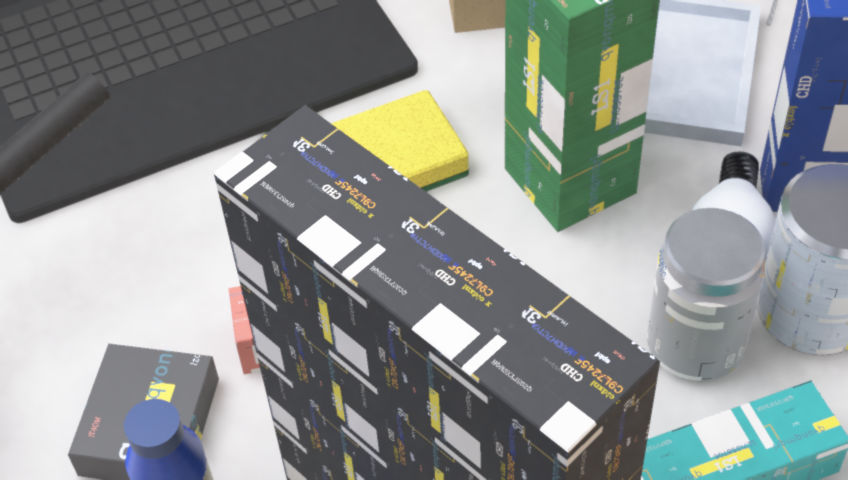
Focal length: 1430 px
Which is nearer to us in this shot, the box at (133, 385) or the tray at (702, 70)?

the box

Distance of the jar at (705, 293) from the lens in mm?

841 mm

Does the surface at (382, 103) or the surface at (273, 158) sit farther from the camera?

the surface at (382, 103)

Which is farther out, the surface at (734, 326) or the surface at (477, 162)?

the surface at (477, 162)

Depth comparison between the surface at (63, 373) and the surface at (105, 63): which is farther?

the surface at (105, 63)

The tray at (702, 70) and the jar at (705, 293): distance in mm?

291 mm

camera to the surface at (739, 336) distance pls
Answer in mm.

881 mm

